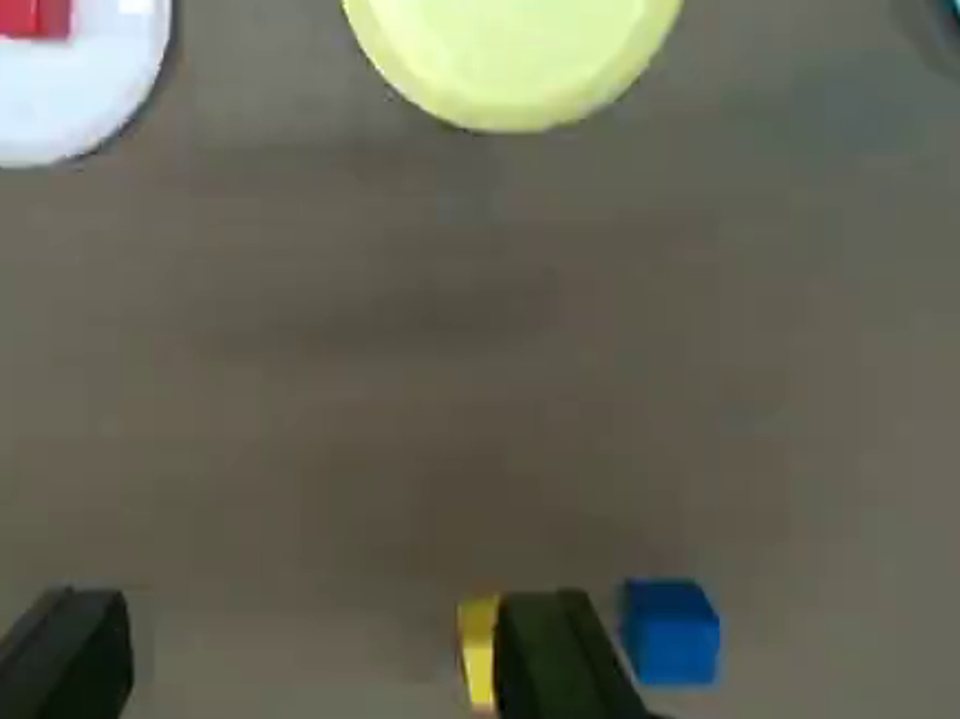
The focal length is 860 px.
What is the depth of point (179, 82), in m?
0.481
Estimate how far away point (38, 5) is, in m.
0.427
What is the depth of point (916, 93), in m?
0.476
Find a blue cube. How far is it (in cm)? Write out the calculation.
Position in the image: (667, 616)
Edge pixels: (672, 581), (672, 687)
Span in pixels = 687 − 581 = 106 px
Real span ≈ 6.8 cm
Distance from the camera = focal length × real span ÷ span in pixels = 860 × 6.8 ÷ 106 = 55.2 cm
